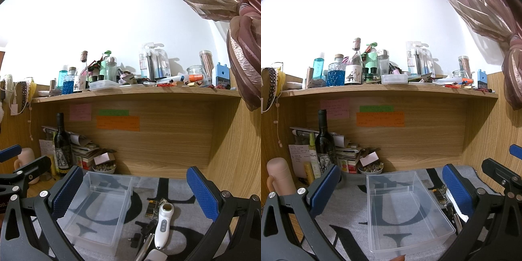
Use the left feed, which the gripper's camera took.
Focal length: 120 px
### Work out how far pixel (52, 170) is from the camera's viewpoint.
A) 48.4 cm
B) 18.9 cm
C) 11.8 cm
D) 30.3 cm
A)

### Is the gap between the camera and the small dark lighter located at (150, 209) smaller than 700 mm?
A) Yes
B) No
A)

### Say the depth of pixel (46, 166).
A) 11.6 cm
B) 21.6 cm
A)

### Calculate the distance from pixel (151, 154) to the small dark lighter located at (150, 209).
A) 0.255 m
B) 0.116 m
A)

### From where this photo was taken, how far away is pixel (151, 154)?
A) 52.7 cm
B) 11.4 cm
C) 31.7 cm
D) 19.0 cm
A)

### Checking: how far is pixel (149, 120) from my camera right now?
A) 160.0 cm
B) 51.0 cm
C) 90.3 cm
B)

